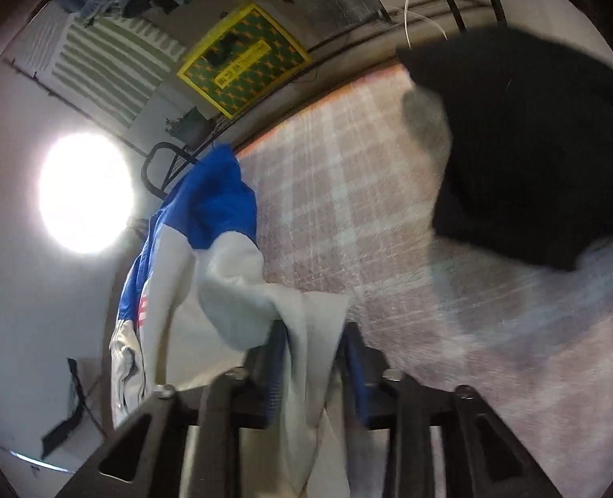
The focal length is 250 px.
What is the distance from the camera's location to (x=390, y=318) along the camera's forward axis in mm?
123

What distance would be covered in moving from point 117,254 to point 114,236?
6.951 feet

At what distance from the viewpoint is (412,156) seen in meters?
0.158

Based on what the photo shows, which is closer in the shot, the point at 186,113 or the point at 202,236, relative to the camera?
the point at 202,236

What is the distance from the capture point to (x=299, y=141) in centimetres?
24.7

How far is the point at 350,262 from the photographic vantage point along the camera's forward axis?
0.153 m

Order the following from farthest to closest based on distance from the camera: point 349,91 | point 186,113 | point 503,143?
1. point 186,113
2. point 349,91
3. point 503,143

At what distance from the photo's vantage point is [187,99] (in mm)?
708

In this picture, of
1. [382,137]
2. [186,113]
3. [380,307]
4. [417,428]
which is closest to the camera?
[417,428]

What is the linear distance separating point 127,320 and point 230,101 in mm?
682

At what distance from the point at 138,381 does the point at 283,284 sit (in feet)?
0.797

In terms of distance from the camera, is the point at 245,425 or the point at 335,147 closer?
the point at 245,425

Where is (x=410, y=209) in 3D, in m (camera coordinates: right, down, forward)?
(0.064, -0.025, 0.143)

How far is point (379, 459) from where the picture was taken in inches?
3.46

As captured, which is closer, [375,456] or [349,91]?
[375,456]

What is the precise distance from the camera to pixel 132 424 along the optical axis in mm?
45

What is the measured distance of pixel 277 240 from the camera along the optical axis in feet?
0.662

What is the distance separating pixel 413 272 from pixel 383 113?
0.154m

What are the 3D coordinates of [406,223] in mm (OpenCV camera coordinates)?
(60, -16, 141)

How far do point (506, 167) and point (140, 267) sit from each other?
0.487m

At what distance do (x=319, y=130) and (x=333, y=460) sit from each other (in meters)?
0.271

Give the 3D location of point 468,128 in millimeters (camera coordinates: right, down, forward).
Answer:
(84, -64, 97)

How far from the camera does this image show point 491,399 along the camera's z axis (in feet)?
0.241
